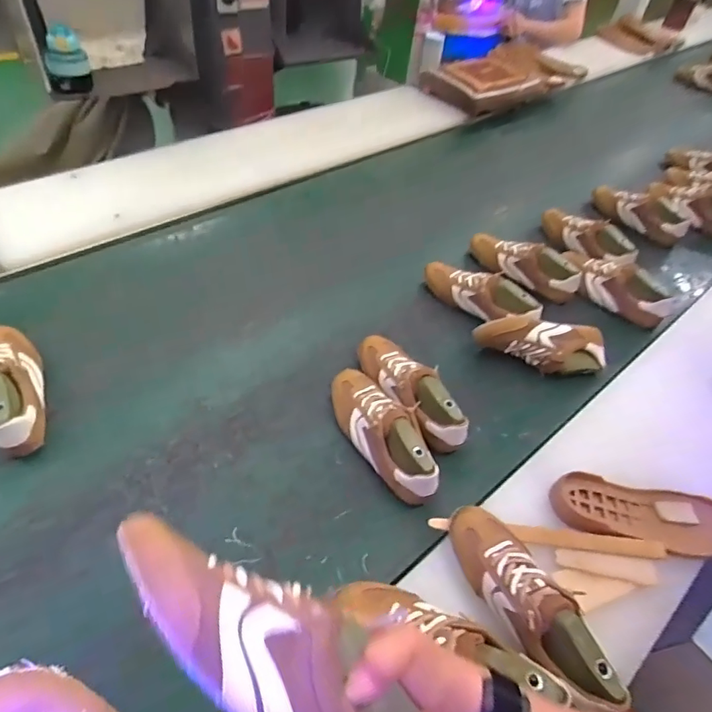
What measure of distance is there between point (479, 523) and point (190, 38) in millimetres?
1589

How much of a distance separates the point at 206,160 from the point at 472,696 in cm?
128.3

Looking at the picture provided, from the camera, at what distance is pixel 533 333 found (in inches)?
35.98

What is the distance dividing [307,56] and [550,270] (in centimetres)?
145.4

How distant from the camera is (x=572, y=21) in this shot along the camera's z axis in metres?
2.16

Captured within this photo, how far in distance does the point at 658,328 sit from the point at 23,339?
1.25 metres

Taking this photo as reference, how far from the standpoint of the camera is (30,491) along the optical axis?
2.199ft

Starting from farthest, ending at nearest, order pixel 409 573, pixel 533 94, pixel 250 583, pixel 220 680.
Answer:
pixel 533 94, pixel 409 573, pixel 250 583, pixel 220 680

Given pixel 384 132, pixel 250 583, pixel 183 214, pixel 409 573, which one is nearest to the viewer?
pixel 250 583

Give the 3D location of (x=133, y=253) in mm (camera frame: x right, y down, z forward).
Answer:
(-486, -225, 1097)

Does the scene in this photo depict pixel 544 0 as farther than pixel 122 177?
Yes

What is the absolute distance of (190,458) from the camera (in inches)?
29.77

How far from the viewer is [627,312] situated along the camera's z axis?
3.714 feet

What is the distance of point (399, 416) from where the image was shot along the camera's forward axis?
2.451 ft

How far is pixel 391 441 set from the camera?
2.402 ft

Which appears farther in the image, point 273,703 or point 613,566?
point 613,566

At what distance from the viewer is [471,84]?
1.65 metres

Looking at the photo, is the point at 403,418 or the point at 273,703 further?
the point at 403,418

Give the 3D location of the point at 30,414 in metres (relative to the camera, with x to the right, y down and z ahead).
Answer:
(-0.455, 0.082, 0.703)

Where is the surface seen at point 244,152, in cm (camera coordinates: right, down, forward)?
(-30.0, -54.7, 135.0)

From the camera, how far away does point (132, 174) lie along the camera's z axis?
3.871 ft

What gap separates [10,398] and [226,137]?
906mm

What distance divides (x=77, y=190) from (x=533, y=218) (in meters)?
1.05
